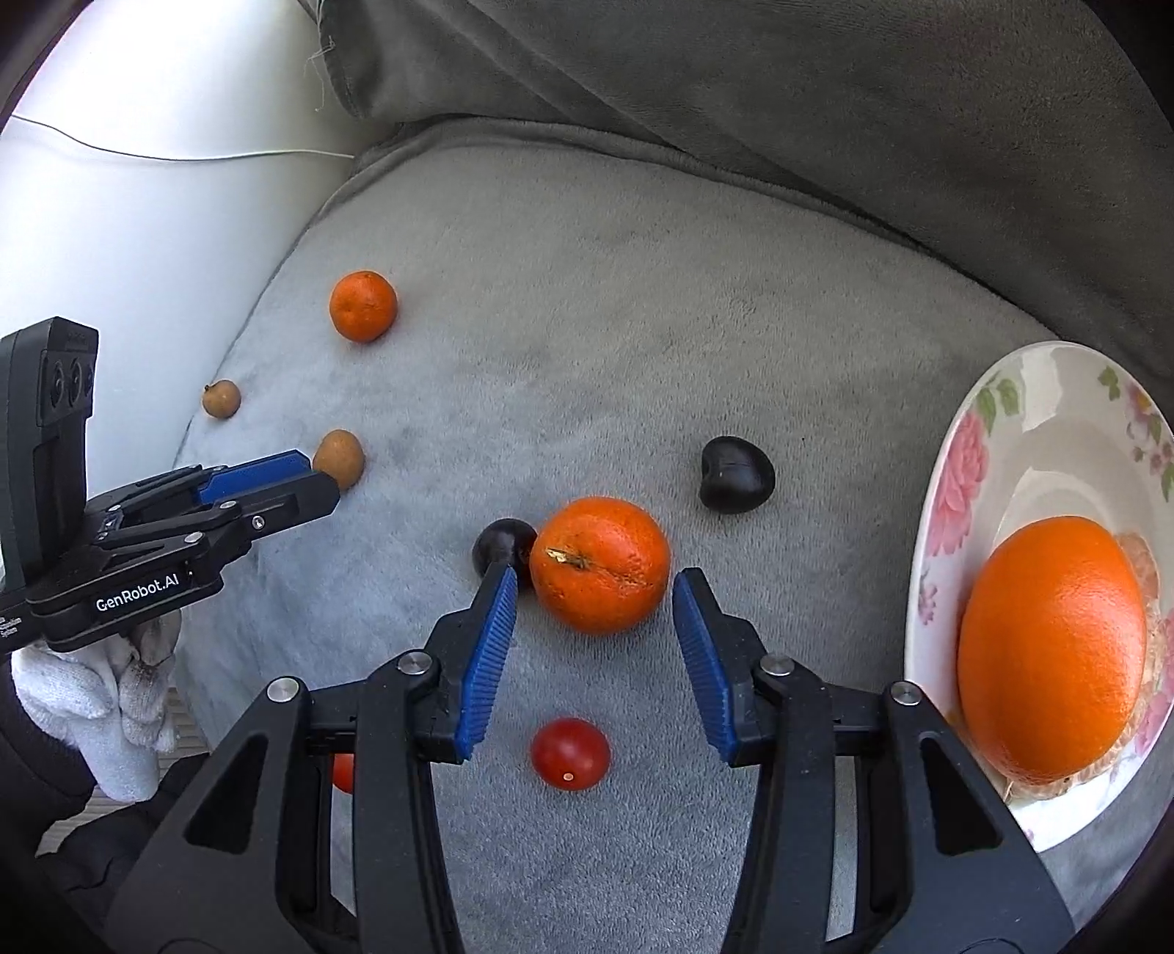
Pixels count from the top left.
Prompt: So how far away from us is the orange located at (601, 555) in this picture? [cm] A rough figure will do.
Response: 12 centimetres

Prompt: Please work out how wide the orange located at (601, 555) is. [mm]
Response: 39 millimetres

